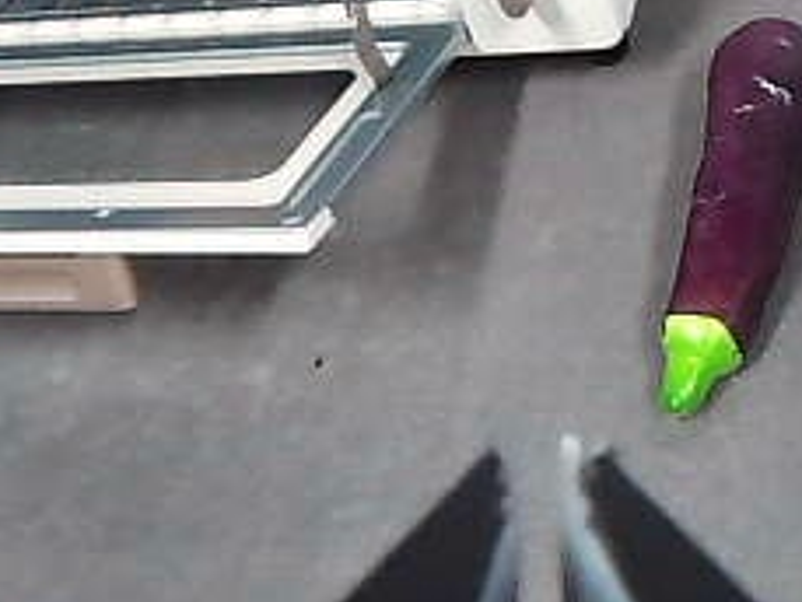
Query: Width across the eggplant located at (765, 68), please. Give it in centimeters.
Result: ~3.6 cm.
